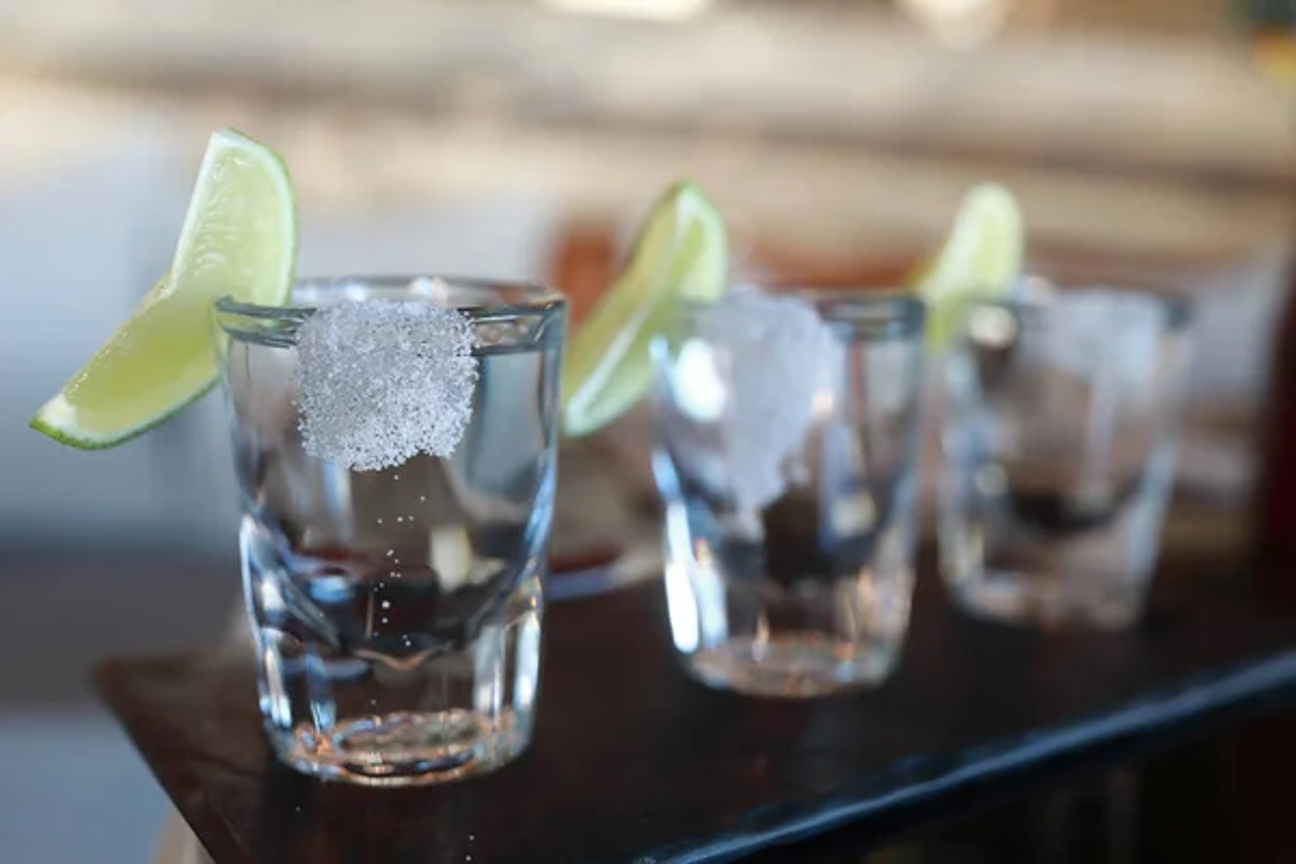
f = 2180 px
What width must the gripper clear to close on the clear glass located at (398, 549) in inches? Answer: 1.7 inches
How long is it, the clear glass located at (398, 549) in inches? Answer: 2.8 inches
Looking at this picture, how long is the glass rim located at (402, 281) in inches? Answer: 2.0 inches
